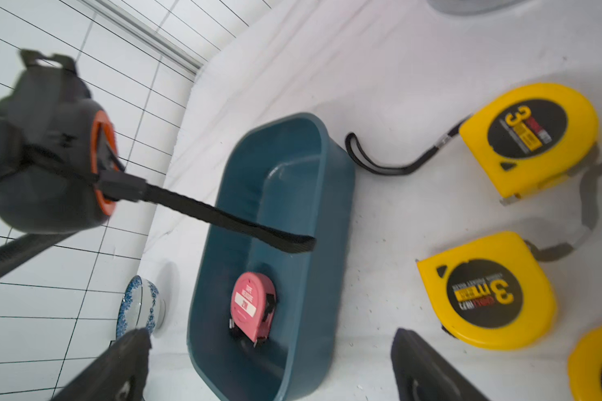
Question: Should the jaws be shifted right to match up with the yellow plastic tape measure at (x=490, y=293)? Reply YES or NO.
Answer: YES

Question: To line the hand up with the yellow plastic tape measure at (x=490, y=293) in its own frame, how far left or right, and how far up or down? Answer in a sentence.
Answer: Aligning the claw with the yellow plastic tape measure at (x=490, y=293) in the gripper frame takes 0.121 m right and 0.027 m down.

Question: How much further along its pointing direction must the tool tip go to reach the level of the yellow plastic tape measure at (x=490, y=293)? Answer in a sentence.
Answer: Moving straight along its axis, the tool tip reaches the level of the yellow plastic tape measure at (x=490, y=293) after 0.049 m.

